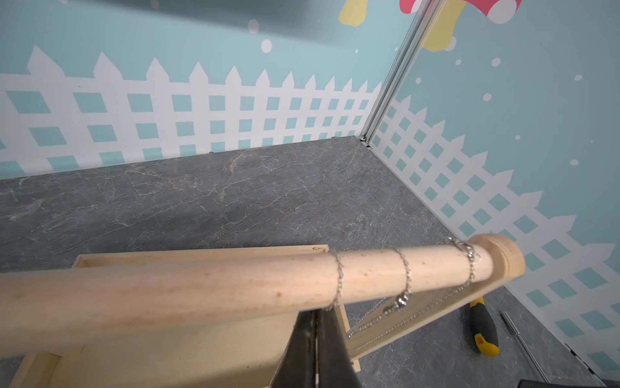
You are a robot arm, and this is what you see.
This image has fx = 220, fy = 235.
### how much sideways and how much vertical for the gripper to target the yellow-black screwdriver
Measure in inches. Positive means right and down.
(+10.4, +9.9)

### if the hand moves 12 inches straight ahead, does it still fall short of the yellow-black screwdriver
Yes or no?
no

